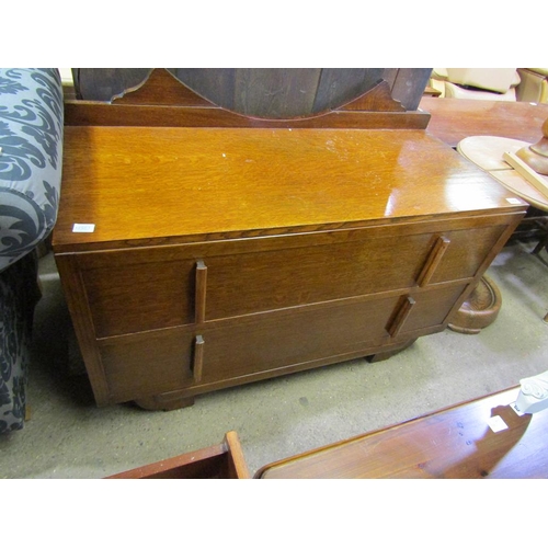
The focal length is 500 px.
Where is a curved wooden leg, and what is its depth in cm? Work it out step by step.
Location: (164, 402)
Opposite edges: (135, 402), (193, 401)
Apparent size = √((193 - 135)² + (402 - 401)²) = 58 px
Real size ≈ 15.2 cm
Depth = focal length · real size / apparent size = 500 · 15.2 / 58 = 131.0 cm
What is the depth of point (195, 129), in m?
1.24
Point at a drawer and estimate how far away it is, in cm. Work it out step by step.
Location: (270, 274)
Opposite edges: (89, 297), (497, 241)
Apparent size = √((497 - 89)² + (297 - 241)²) = 412 px
Real size ≈ 89.7 cm
Depth = focal length · real size / apparent size = 500 · 89.7 / 412 = 108.9 cm
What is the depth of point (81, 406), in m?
1.34
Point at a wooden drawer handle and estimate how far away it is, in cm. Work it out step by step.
Location: (201, 292)
Opposite edges: (200, 322), (202, 261)
Apparent size = √((202 - 200)² + (322 - 261)²) = 61 px
Real size ≈ 12.6 cm
Depth = focal length · real size / apparent size = 500 · 12.6 / 61 = 103.3 cm
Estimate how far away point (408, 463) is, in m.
0.93
